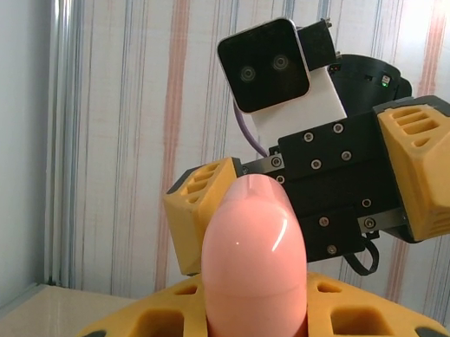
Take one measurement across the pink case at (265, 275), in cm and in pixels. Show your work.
Real size: about 2.0 cm
Edge pixels: (202, 275), (306, 275)
Apparent size = 306 - 202 = 104 px
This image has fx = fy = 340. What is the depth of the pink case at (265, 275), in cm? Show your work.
Depth = focal length * real size / apparent size = 340 * 2.0 / 104 = 6.5 cm
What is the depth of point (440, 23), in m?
0.676
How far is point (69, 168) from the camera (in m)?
0.770
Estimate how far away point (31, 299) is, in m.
0.680
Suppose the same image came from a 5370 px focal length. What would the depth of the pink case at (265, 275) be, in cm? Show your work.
Depth = focal length * real size / apparent size = 5370 * 2.0 / 104 = 103.3 cm
